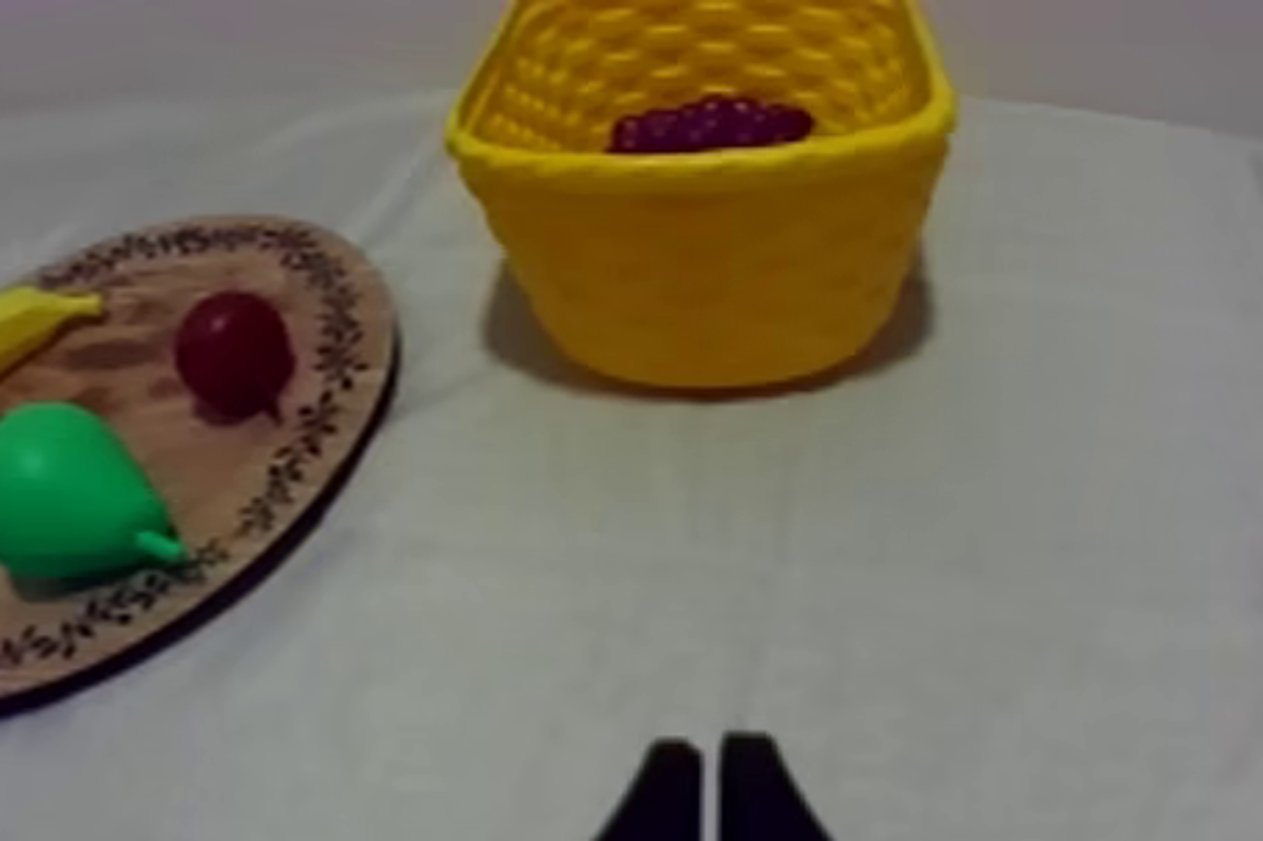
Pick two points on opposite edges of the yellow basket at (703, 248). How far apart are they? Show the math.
Real span ≈ 15.7 cm
Edges: (473, 195), (931, 195)
Span in the image = 931 - 473 = 458 px
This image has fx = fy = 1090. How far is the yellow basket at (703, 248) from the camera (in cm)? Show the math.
Distance = focal length × real span / span in the image = 1090 × 15.7 / 458 = 37.4 cm
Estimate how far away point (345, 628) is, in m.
0.328
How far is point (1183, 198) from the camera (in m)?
0.512
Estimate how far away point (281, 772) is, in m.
0.289
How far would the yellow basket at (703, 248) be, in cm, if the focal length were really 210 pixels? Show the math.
Distance = focal length × real span / span in the image = 210 × 15.7 / 458 = 7.2 cm
